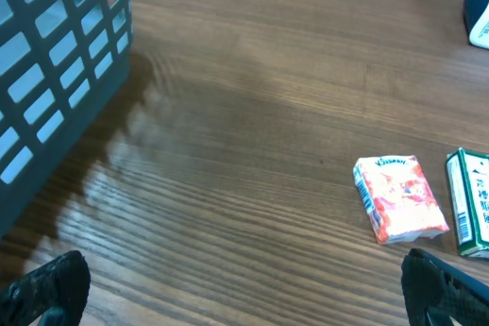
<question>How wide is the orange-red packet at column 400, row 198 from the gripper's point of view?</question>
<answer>Approximately 54 millimeters.</answer>
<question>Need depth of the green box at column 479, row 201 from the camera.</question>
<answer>Approximately 254 millimeters.</answer>
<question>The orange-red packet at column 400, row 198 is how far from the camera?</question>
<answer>Approximately 246 millimeters.</answer>
